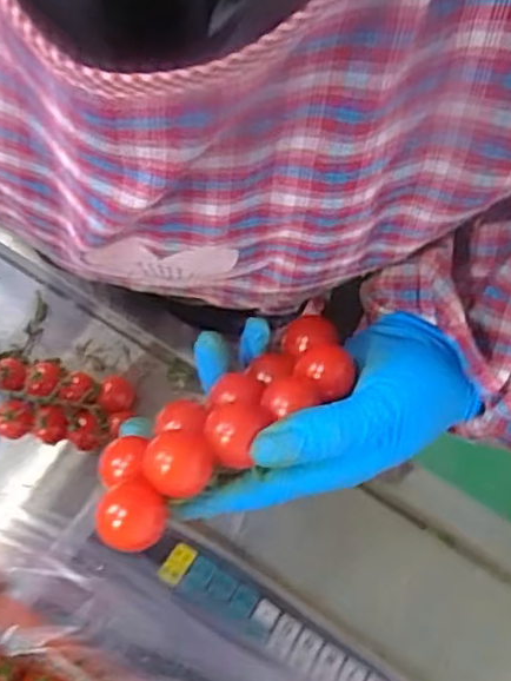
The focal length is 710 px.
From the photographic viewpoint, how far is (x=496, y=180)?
232 millimetres

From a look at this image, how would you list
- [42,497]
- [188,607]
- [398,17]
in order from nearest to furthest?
[398,17] → [188,607] → [42,497]

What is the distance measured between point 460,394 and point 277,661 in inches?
8.97

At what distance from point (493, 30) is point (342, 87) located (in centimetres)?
4.5

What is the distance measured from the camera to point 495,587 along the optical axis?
1.643 feet

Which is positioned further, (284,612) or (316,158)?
(284,612)

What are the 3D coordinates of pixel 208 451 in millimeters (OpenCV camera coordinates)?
(-17, 41, 265)

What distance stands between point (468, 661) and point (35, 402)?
34.8 centimetres

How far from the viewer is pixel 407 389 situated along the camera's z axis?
0.929ft

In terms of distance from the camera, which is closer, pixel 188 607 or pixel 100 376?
pixel 188 607

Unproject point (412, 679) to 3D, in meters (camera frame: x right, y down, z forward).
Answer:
(0.099, 0.214, 0.451)

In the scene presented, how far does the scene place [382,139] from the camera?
0.218 metres

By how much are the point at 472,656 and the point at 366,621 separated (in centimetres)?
7.6

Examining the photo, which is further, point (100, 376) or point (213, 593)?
point (100, 376)

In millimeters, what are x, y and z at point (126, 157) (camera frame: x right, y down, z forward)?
(-36, -51, 197)

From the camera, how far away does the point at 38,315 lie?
54.5 cm

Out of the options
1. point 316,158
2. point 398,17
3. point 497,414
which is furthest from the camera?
point 497,414

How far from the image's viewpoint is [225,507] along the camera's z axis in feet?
0.924

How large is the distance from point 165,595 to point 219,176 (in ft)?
0.967

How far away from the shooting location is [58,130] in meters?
0.203

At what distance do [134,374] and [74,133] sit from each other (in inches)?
13.84

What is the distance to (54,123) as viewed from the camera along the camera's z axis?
7.96 inches

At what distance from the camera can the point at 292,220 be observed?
249mm
